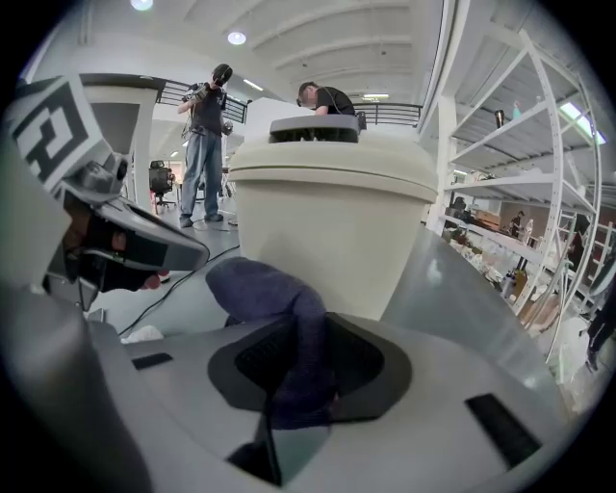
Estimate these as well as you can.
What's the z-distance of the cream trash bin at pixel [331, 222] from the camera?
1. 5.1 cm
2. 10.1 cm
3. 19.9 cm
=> 2. 10.1 cm
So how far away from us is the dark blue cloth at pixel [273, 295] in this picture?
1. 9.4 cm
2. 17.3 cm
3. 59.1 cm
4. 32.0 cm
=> 1. 9.4 cm
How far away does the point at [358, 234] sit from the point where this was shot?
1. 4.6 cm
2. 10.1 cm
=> 2. 10.1 cm
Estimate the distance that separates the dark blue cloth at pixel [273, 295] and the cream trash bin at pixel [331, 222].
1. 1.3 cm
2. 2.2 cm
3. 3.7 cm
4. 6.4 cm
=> 4. 6.4 cm
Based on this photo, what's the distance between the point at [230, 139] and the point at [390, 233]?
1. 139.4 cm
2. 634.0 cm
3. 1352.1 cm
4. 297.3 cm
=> 2. 634.0 cm
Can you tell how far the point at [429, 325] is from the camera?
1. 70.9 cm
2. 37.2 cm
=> 2. 37.2 cm
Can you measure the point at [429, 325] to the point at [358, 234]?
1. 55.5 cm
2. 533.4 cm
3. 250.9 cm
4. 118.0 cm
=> 1. 55.5 cm
